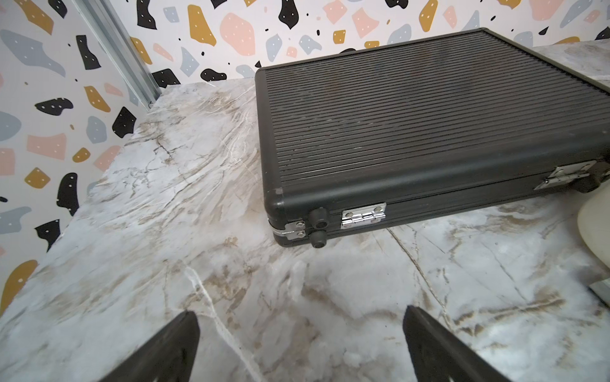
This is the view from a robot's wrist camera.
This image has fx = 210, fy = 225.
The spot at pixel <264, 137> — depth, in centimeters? 17.8 cm
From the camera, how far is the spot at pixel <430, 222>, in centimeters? 19.0 cm
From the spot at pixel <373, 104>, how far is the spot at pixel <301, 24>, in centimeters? 25.6 cm
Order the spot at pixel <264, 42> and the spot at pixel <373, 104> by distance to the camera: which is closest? The spot at pixel <373, 104>
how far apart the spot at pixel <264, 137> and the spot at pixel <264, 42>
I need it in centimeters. 27.9 cm
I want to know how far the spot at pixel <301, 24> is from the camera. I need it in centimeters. 35.3 cm
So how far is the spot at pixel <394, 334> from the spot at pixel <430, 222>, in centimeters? 9.5 cm
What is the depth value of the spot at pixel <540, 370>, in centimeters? 12.8 cm
